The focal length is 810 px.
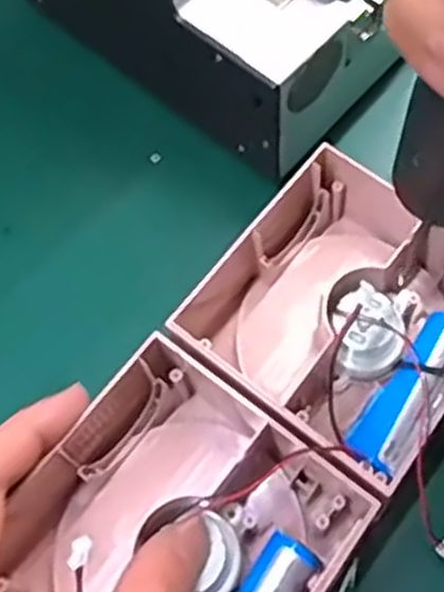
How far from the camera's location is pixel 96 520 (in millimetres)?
320

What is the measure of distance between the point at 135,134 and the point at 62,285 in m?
0.079

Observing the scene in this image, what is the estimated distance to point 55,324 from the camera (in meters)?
0.380

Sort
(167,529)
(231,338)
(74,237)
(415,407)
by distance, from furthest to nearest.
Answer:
(74,237) > (231,338) > (415,407) > (167,529)

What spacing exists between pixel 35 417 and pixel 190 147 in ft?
0.516

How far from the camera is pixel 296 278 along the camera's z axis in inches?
13.82

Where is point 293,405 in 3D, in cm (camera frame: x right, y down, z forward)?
(2.7, 4.0, 30.8)

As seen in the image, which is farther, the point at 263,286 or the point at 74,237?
the point at 74,237

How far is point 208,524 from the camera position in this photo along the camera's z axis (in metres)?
0.290

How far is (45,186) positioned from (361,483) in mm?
205

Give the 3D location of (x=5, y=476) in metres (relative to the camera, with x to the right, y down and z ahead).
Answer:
(-0.065, 0.054, 0.270)

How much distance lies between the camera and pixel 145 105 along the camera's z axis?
0.395 metres

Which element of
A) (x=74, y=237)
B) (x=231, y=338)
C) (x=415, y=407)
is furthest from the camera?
(x=74, y=237)

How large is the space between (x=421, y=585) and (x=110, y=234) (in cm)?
19.9

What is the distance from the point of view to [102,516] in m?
0.321

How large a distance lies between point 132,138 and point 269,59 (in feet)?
0.349

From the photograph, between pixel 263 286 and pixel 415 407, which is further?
pixel 263 286

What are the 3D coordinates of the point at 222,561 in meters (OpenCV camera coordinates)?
(0.001, 0.087, 0.288)

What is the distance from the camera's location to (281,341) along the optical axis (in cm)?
34.0

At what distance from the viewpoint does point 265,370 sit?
335 mm

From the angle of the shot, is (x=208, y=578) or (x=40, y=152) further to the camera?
(x=40, y=152)

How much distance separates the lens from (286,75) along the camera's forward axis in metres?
0.303

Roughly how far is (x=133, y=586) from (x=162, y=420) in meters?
0.081
